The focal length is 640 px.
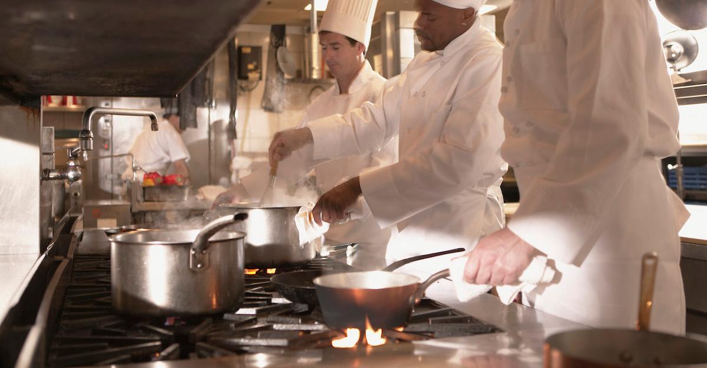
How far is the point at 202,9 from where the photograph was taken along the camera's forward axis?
35.2 inches

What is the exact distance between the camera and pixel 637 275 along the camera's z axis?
1.39 meters

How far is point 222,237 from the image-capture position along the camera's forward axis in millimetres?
1366

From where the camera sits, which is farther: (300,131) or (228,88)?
(228,88)

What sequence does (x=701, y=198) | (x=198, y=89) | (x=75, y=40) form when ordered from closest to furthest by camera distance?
1. (x=75, y=40)
2. (x=701, y=198)
3. (x=198, y=89)

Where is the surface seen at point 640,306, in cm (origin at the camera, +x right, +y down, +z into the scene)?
(31, 13, 68)

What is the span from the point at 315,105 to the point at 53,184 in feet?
4.78

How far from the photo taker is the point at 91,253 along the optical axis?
2.21m

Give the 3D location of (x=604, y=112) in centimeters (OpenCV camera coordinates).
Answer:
(48, -14, 123)

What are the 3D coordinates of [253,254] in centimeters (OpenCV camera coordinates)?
(-28, 20, 179)

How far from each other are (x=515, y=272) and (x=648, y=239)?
44cm

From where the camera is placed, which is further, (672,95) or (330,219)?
(330,219)

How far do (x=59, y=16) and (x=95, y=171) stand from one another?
676cm

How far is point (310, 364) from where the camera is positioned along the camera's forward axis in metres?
0.85

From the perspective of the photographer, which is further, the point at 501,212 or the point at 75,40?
the point at 501,212

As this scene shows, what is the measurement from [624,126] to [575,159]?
0.36 ft

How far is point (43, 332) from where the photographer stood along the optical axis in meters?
0.87

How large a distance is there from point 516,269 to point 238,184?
1.61 m

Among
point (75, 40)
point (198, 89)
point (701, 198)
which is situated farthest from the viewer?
point (198, 89)

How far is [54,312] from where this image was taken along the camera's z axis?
42.6 inches

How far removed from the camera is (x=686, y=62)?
322cm

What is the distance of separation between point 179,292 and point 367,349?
1.35 feet

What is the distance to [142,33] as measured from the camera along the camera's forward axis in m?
1.01
